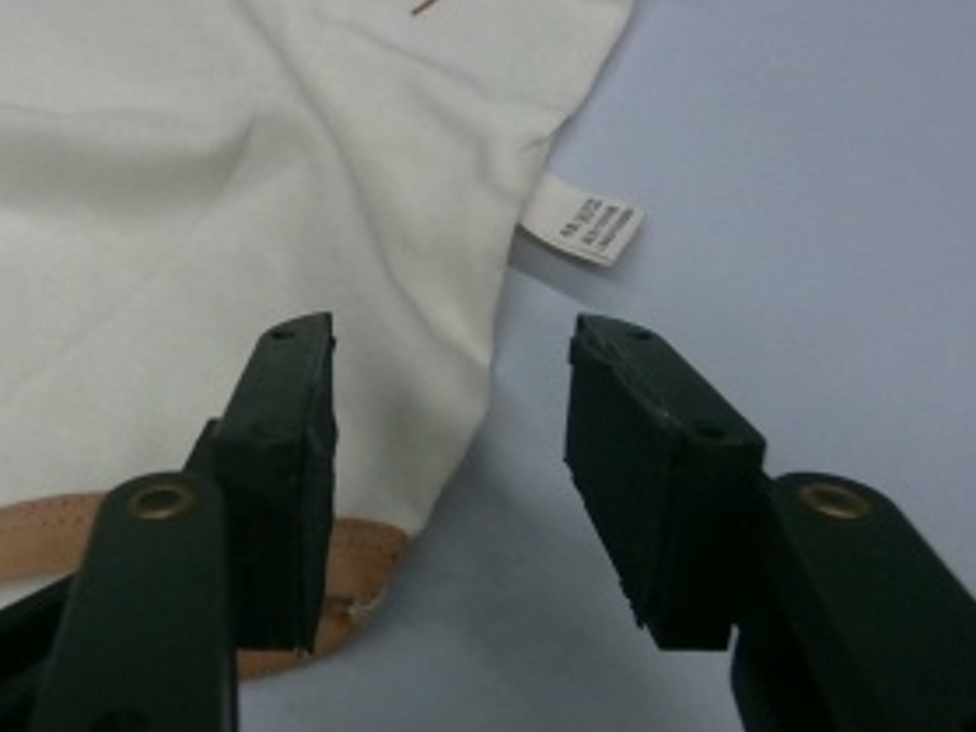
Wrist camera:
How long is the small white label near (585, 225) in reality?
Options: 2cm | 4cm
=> 2cm
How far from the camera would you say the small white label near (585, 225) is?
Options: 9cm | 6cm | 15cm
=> 15cm
